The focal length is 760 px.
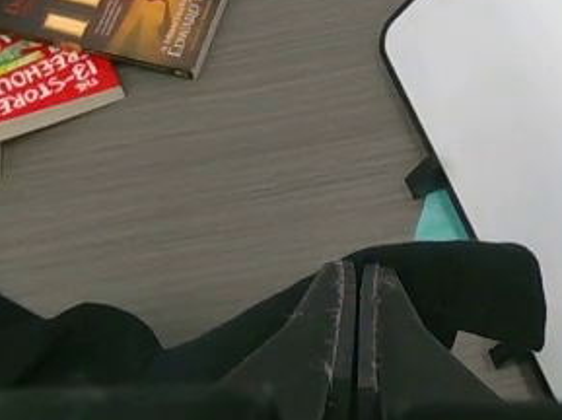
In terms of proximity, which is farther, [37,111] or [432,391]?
[37,111]

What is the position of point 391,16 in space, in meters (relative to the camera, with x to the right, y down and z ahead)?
(0.090, -0.157, 0.611)

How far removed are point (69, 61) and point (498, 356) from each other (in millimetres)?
435

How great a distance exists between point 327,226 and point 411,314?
1.548 feet

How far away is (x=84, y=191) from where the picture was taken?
645 millimetres

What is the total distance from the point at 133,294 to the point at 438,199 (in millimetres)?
242

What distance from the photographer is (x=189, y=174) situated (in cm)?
63.2

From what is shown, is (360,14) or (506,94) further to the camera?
(360,14)

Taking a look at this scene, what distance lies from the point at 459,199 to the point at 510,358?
117mm

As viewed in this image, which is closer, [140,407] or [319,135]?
[140,407]

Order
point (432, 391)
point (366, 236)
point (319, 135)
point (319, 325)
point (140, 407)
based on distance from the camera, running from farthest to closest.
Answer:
point (319, 135), point (366, 236), point (319, 325), point (432, 391), point (140, 407)

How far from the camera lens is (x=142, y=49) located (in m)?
0.669

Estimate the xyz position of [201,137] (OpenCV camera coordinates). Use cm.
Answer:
(-6.5, -6.1, 64.5)

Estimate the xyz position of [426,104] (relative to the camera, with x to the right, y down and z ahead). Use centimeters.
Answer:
(11.1, -8.1, 57.1)

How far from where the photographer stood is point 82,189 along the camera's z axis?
0.646 m

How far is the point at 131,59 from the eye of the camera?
2.191ft

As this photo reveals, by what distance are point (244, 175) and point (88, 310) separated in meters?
0.155

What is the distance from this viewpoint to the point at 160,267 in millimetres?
600

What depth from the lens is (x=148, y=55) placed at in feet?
2.186

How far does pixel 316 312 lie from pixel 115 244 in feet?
1.708

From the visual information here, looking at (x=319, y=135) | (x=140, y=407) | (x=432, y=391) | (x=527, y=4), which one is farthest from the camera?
(x=319, y=135)

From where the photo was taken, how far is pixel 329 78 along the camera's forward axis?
25.35 inches

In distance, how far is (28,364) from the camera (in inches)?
21.46
